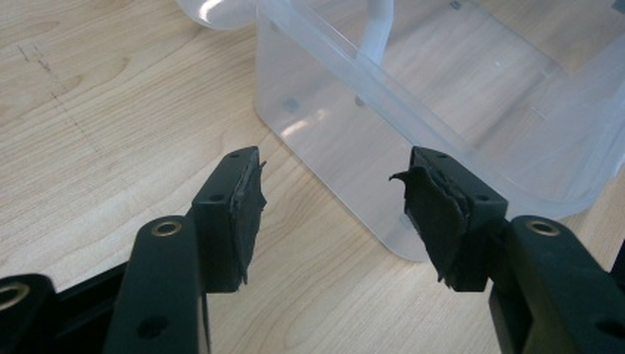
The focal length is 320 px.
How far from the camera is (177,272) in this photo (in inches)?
2.39

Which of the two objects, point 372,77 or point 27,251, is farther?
point 27,251

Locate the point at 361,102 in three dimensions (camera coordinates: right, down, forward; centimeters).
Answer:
(2.2, -3.4, 14.5)

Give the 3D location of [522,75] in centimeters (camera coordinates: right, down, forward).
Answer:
(21.2, -10.2, 32.1)

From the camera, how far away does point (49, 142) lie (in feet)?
0.644

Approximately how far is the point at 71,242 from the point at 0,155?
0.238 feet

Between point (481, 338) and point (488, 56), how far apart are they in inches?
10.57

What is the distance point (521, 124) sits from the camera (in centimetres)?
28.7

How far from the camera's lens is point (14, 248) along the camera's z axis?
0.166 meters

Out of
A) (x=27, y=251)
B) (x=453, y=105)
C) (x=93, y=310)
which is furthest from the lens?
(x=453, y=105)

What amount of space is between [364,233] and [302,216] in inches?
1.65

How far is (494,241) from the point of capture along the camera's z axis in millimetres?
77

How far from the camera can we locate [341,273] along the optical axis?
7.60 inches

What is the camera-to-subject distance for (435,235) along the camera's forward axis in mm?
91

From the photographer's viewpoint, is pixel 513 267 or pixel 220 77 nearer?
pixel 513 267

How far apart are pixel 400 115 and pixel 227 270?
0.287ft

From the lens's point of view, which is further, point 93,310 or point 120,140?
point 120,140

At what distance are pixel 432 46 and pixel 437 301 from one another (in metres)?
0.240

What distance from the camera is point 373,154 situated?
163mm

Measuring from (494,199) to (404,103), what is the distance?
0.192 feet

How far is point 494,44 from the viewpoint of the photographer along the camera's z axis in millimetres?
335

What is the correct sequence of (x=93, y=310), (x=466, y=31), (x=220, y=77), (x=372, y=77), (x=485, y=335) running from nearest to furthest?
(x=93, y=310), (x=372, y=77), (x=485, y=335), (x=220, y=77), (x=466, y=31)

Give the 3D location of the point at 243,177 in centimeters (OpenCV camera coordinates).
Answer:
(-1.9, 0.0, 9.0)
